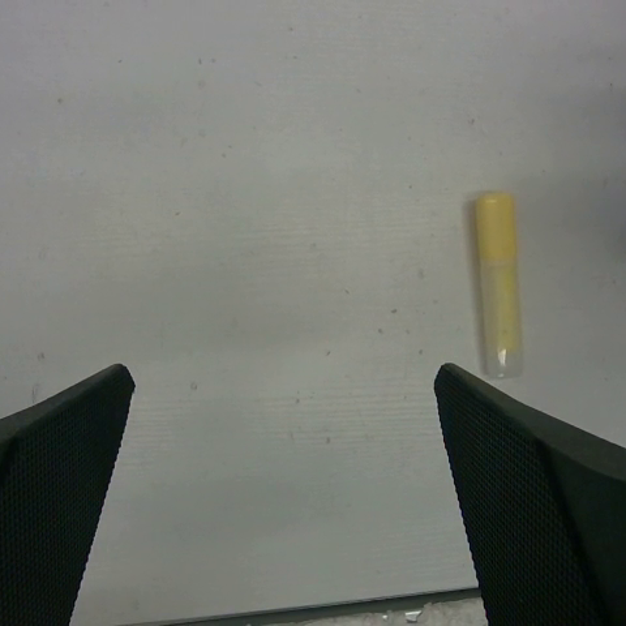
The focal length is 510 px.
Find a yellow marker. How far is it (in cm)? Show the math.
Pixel: (496, 208)
Endpoints: (494, 193), (505, 376)
Size in the image = √((505 − 494)² + (376 − 193)²) = 183 px
Real size ≈ 11.8 cm
Distance from the camera = focal length × real size ÷ size in the image = 510 × 11.8 ÷ 183 = 32.9 cm
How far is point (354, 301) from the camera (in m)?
0.323
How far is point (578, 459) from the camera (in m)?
0.079
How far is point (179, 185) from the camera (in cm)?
30.9
